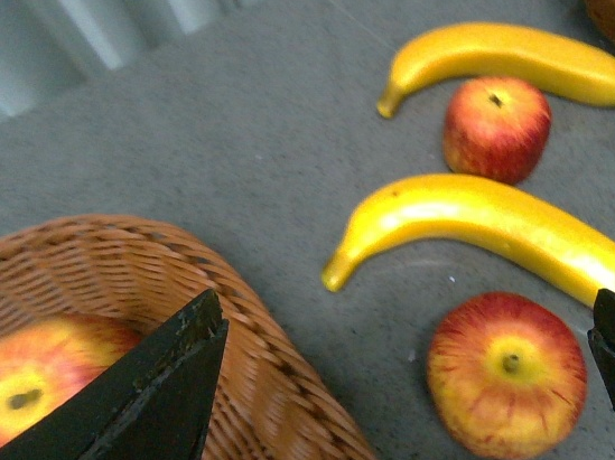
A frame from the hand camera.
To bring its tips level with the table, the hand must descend 16.1 centimetres.
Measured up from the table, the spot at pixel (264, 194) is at 0.0 centimetres.
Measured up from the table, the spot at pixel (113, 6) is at 4.3 centimetres.
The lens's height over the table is 25.8 centimetres.
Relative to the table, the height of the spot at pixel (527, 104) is 5.8 centimetres.
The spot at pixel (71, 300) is 3.3 centimetres above the table.
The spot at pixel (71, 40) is 2.6 centimetres above the table.
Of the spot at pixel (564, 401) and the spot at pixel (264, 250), the spot at pixel (564, 401) is higher.
